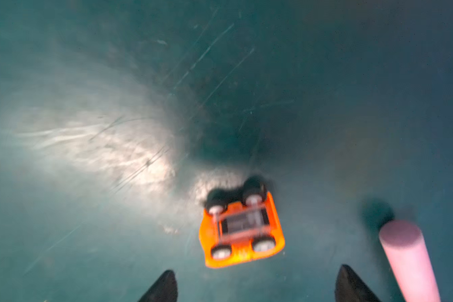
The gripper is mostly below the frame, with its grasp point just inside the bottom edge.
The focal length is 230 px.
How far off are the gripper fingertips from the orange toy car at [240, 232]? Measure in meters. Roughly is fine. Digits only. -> 0.03
